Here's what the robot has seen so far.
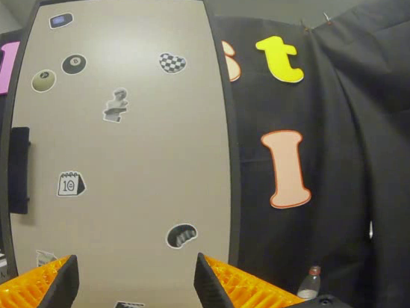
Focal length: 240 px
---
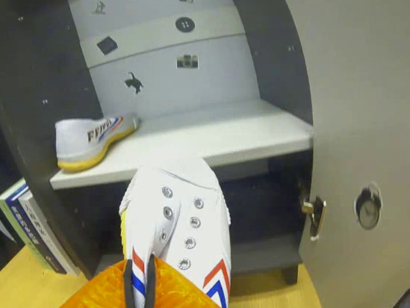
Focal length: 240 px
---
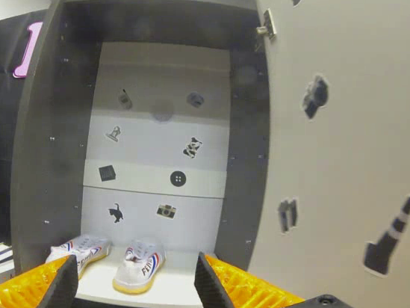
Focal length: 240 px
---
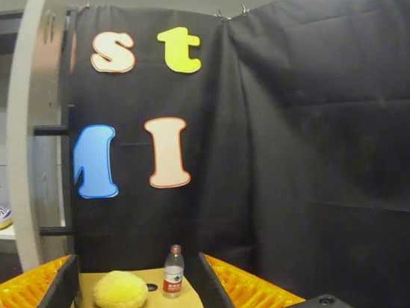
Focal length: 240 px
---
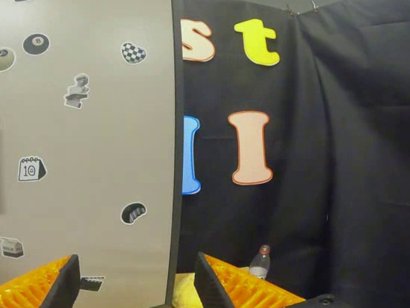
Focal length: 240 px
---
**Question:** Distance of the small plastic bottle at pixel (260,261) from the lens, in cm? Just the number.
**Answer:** 62.8

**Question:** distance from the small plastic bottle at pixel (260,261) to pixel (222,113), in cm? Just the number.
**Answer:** 59.0

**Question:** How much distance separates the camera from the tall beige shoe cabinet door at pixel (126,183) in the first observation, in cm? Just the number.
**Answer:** 34.5

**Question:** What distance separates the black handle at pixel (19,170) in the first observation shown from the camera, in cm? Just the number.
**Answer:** 29.5

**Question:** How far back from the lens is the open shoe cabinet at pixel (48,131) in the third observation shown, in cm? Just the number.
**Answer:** 32.2

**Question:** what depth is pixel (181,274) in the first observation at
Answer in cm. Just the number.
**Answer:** 34.4

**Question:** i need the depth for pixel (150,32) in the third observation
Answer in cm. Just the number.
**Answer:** 50.8

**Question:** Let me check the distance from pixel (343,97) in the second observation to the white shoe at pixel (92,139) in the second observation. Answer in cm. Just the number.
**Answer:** 27.1

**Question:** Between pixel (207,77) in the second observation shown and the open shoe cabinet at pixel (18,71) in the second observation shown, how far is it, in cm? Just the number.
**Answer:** 34.1

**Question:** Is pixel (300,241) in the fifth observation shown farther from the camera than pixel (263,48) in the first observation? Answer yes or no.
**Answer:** no

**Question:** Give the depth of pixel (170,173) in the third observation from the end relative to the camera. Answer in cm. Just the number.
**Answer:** 56.0

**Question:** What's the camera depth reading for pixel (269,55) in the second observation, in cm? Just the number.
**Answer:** 36.0

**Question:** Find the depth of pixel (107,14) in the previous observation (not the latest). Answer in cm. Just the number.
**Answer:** 88.0

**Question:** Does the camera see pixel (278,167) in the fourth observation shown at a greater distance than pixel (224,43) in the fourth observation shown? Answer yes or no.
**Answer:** no

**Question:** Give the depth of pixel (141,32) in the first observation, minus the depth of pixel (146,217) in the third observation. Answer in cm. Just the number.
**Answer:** -14.8

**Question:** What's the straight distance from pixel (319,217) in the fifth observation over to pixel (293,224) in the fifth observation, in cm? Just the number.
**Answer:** 11.7

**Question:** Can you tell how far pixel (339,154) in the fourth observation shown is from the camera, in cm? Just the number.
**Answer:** 73.0

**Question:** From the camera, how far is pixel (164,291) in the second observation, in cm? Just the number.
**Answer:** 9.8

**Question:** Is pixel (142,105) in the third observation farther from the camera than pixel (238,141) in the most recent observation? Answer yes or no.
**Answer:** no

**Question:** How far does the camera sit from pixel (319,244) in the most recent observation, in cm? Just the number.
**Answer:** 88.2

